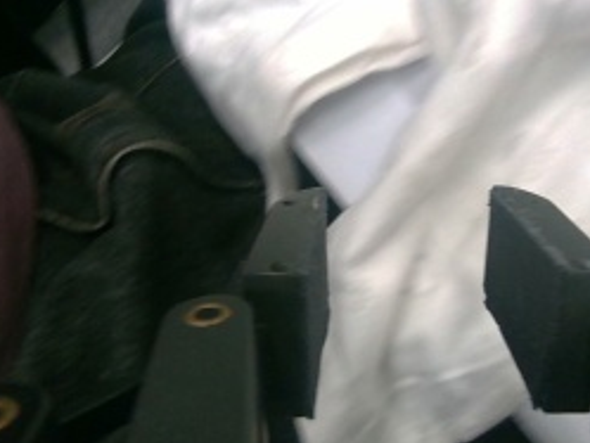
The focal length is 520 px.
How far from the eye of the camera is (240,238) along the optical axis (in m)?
0.215

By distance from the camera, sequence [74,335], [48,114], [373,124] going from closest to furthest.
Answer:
[373,124], [74,335], [48,114]

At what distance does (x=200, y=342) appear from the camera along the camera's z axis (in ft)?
0.223

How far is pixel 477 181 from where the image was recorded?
0.146 m

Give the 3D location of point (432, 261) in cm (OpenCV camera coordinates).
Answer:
(3.8, 1.1, 13.7)

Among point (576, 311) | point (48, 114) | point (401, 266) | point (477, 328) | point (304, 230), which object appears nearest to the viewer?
point (576, 311)

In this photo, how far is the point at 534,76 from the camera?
0.476 ft

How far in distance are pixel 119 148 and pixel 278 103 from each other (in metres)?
0.077

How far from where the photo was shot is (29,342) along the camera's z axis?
20.8cm

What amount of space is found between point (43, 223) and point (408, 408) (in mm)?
170

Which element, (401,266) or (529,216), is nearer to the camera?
(529,216)

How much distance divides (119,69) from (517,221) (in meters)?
0.272

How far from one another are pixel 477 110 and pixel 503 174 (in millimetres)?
20

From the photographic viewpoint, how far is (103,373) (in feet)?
0.608

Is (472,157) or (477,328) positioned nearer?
(477,328)

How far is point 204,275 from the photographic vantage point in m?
0.205

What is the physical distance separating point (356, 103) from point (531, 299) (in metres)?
0.118

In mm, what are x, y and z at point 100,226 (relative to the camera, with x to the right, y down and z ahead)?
(-75, 2, 217)

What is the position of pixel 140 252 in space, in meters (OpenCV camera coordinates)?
(-0.056, 0.012, 0.201)

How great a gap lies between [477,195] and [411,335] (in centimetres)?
4.7

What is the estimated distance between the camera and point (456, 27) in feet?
0.541

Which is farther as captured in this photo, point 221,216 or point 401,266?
point 221,216

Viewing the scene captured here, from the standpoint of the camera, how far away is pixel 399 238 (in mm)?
146
